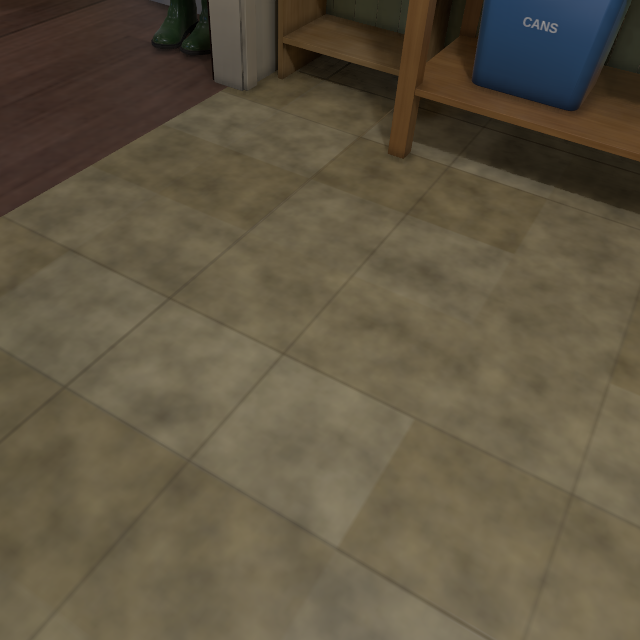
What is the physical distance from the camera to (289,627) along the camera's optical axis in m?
0.900

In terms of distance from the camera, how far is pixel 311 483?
3.511 feet

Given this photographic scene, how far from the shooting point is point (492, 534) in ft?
3.346

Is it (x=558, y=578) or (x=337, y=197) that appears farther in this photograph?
(x=337, y=197)

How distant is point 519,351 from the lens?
52.02 inches

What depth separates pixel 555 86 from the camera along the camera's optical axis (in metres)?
1.638

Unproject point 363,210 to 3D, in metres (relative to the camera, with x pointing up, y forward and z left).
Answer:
(0.297, 1.668, -0.118)

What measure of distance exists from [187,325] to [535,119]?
3.460 feet

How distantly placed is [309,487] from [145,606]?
316 millimetres

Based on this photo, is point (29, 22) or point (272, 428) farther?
point (29, 22)

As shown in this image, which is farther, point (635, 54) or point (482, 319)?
point (635, 54)

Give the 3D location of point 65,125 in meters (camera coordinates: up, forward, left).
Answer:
(0.607, 1.915, 0.794)

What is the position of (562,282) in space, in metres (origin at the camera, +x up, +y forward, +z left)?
(0.091, 1.493, -0.590)

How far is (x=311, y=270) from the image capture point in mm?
1478

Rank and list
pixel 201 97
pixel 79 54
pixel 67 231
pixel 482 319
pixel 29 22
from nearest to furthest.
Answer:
1. pixel 482 319
2. pixel 67 231
3. pixel 201 97
4. pixel 79 54
5. pixel 29 22

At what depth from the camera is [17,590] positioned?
0.918 m

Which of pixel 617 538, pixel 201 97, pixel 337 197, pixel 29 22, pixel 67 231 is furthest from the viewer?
pixel 29 22

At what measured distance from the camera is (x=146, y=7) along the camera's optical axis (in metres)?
2.685

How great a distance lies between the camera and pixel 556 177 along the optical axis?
184.1 centimetres

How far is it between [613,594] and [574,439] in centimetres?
28.9

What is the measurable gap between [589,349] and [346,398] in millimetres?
557

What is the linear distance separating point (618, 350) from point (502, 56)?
2.813 ft

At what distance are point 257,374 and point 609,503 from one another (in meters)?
0.686
